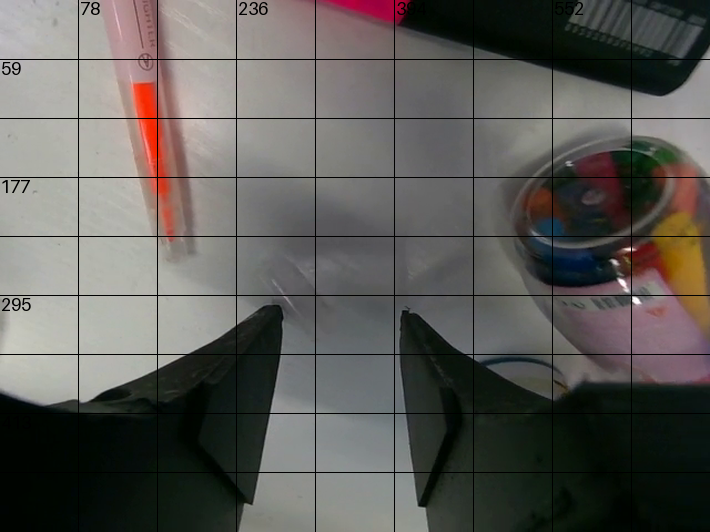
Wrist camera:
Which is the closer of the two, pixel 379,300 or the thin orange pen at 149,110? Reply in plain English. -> Should be the thin orange pen at 149,110.
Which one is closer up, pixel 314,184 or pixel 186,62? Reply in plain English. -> The nearer one is pixel 186,62.
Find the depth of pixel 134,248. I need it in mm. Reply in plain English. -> Estimated at 133mm.
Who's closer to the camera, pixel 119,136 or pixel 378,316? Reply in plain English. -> Looks like pixel 119,136.
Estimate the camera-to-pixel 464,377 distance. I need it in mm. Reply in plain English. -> The depth is 87mm.
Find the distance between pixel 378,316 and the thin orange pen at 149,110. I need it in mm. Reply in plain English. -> approx 96mm
